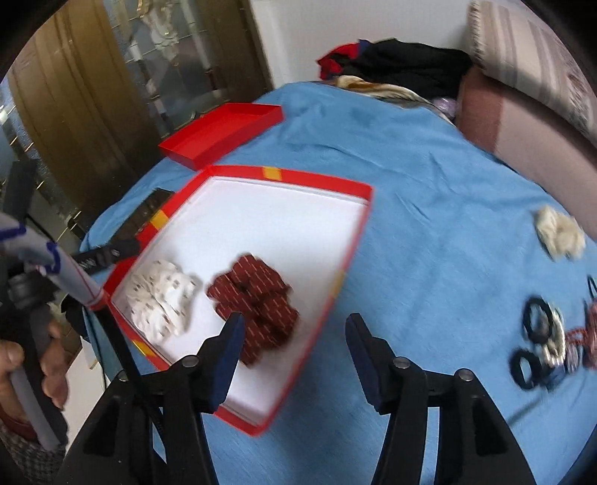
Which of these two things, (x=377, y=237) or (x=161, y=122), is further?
(x=161, y=122)

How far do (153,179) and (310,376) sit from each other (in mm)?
490

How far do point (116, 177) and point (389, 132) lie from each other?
85.9cm

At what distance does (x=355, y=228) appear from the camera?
0.789 feet

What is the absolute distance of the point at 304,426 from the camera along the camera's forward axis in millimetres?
146

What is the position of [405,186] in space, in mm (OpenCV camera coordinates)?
(151, -97, 274)

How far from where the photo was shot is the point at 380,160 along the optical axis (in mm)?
310

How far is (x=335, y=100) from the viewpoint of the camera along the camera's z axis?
429 mm

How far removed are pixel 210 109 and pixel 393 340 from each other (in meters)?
1.011

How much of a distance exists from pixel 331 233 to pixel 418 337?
13.7 centimetres

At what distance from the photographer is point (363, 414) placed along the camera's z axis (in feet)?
0.472

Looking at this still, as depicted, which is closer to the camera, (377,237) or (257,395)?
(257,395)

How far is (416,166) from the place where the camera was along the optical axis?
29.1cm

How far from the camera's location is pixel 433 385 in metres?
0.062

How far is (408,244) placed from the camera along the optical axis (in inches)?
8.81

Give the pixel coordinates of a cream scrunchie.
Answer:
(560,231)

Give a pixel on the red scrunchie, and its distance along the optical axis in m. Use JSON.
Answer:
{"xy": [258, 299], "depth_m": 0.175}

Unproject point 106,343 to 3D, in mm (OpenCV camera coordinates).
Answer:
(-254, 117, 214)

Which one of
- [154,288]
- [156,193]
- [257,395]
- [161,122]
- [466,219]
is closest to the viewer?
[257,395]
